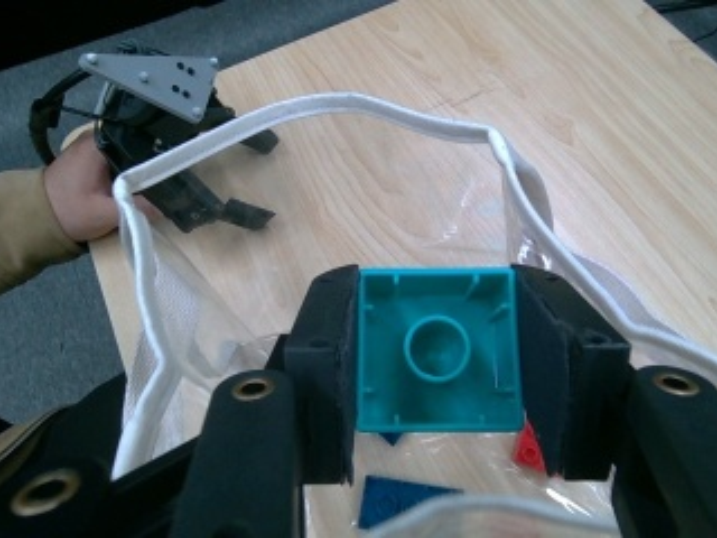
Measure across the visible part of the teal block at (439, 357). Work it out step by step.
Physical size ≈ 3.1 cm
Edges: (439, 270), (439, 431)
Apparent size = 431 - 270 = 161 px
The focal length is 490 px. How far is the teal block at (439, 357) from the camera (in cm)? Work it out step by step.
Depth = focal length · physical size / apparent size = 490 · 3.1 / 161 = 9.4 cm
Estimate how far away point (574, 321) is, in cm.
7.7
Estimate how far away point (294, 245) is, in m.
0.40
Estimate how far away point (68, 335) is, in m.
1.05
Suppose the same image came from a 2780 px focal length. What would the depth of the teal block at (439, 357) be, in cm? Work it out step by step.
Depth = focal length · physical size / apparent size = 2780 · 3.1 / 161 = 53.5 cm
